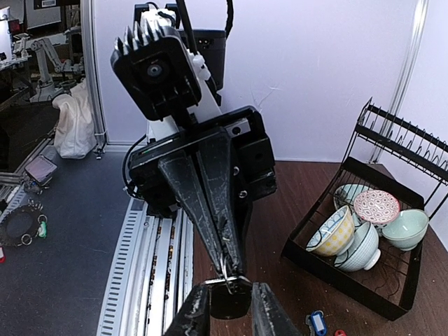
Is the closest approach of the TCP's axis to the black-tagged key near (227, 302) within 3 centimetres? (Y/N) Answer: Y
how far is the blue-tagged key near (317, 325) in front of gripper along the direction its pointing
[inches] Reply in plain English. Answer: The axial distance from the jaws to the blue-tagged key near (317, 325) is 5.1 inches.
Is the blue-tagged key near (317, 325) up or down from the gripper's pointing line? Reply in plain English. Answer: In the end effector's frame, the vertical direction toward the blue-tagged key near (317, 325) is down.
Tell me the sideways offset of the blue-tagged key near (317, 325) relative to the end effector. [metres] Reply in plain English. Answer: With respect to the gripper tips, the lateral displacement of the blue-tagged key near (317, 325) is 0.155 metres right.
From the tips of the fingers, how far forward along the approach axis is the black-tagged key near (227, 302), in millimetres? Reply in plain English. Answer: The approach-axis offset between the TCP and the black-tagged key near (227, 302) is 7 millimetres.
